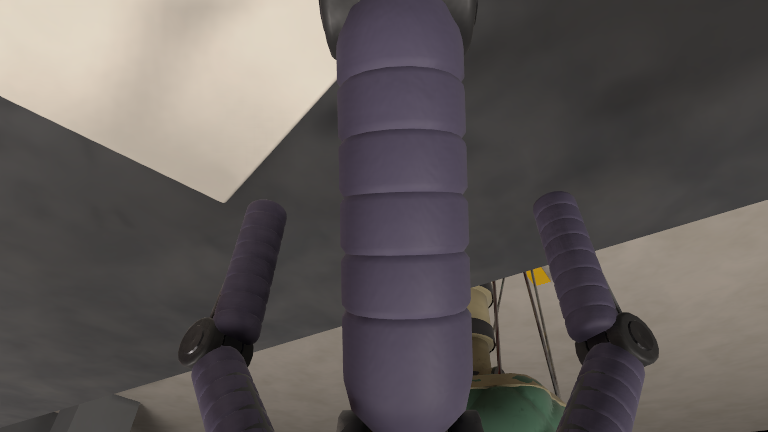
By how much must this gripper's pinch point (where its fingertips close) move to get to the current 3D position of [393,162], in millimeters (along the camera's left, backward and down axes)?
(6, 89, 16)

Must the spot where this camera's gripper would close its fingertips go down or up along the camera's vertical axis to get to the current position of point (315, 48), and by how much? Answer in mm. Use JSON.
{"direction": "up", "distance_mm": 33}

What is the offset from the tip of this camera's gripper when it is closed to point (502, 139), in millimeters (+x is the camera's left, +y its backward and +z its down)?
(-42, -51, -10)

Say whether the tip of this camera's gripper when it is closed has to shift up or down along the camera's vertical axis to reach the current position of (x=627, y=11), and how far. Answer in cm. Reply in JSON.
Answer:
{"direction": "up", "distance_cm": 4.4}

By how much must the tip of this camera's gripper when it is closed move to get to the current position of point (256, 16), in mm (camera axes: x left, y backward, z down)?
(46, -6, -40)

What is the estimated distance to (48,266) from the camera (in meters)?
0.262

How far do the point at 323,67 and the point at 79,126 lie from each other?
0.101 metres

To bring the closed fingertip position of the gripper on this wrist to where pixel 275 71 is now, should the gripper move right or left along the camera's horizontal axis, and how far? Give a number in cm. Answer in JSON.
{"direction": "left", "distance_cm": 4.4}

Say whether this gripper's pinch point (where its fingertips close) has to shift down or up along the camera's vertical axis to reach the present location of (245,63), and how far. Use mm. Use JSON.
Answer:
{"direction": "up", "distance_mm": 30}

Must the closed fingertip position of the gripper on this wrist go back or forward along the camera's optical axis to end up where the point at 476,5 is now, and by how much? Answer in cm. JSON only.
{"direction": "back", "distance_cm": 8.4}

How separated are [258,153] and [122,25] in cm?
6.2

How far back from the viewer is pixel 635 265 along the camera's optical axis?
1795mm

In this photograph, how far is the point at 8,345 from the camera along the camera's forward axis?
352 millimetres

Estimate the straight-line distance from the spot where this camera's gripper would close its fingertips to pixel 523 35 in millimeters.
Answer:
59

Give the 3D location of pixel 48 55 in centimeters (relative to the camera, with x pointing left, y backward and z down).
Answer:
(11.2, -14.8, -5.4)

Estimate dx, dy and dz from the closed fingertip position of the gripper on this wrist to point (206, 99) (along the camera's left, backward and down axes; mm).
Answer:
(71, -30, -21)

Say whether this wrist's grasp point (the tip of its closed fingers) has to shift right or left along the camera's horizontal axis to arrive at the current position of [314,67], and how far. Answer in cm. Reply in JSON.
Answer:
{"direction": "left", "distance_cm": 3.0}

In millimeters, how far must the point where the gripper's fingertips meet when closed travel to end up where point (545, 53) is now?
64

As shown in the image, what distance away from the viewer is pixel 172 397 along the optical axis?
3172 mm

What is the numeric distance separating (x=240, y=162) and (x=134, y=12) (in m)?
0.065
